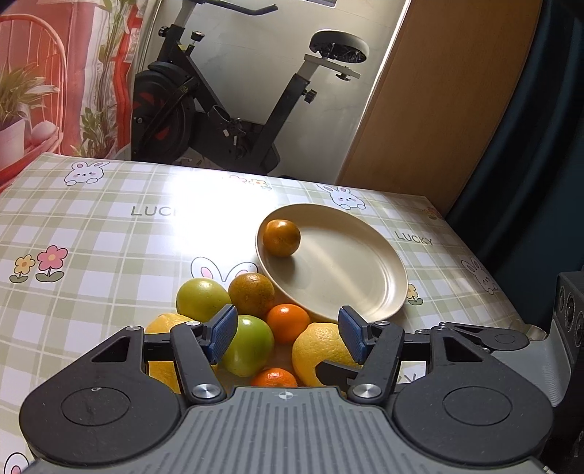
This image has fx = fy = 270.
[request] Guess how far the spot at [450, 190] is from the lens.
[reply] 23.4 in
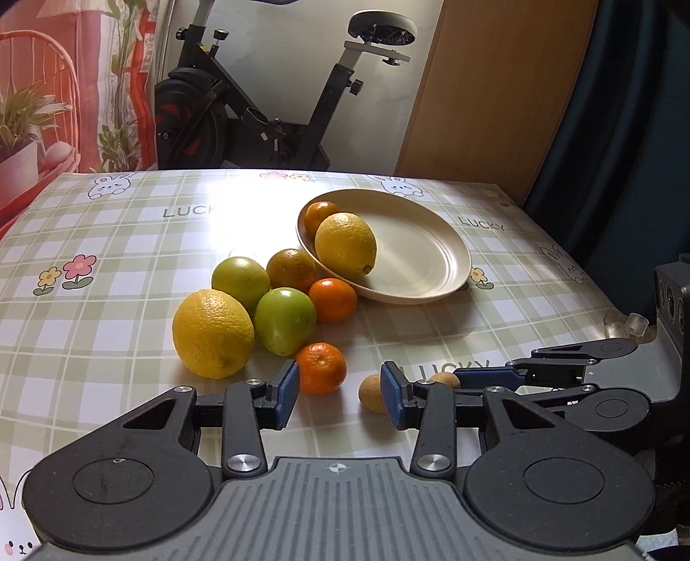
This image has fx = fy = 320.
[request] Guess how far the spot at [593, 414] is from the lens.
[reply] 4.3 in
